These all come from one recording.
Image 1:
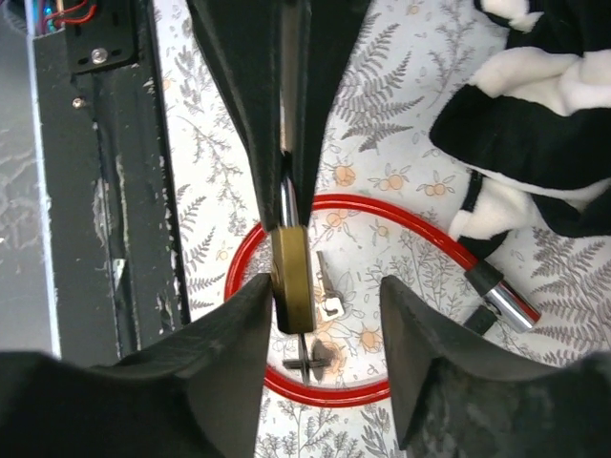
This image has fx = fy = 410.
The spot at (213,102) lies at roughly 38.7 cm from the camera.
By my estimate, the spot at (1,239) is 41.0 cm from the camera.
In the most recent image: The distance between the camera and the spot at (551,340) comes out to 30.7 cm.
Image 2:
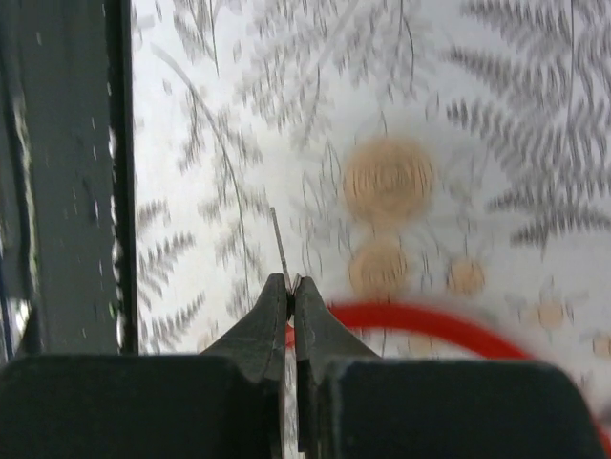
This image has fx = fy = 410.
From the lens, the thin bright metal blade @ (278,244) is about 19.0 cm away.
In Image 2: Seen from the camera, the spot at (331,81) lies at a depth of 17.2 cm.
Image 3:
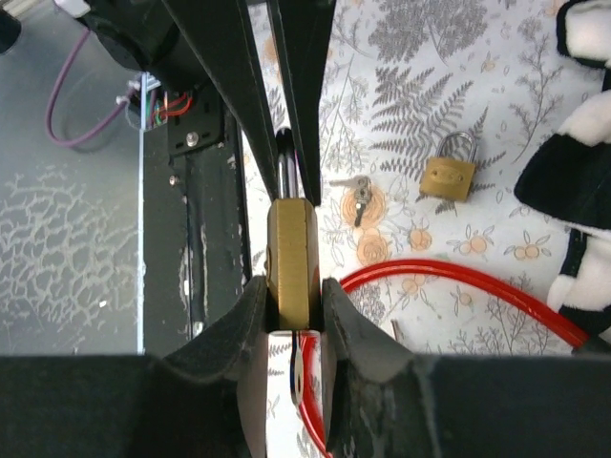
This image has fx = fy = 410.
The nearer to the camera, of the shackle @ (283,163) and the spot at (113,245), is the shackle @ (283,163).
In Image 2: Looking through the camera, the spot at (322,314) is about 10.4 cm away.
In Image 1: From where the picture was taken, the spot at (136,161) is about 39.5 cm away.
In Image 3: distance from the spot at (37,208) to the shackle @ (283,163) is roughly 52.8 cm
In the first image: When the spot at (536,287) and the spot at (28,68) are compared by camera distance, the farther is the spot at (28,68).
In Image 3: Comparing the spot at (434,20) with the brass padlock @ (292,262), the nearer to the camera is the brass padlock @ (292,262).
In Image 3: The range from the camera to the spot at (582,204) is 26.1 cm.
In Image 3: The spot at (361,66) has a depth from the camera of 40.2 cm.
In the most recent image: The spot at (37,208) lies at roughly 53.4 cm from the camera.
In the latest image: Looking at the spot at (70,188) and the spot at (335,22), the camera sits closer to the spot at (335,22).
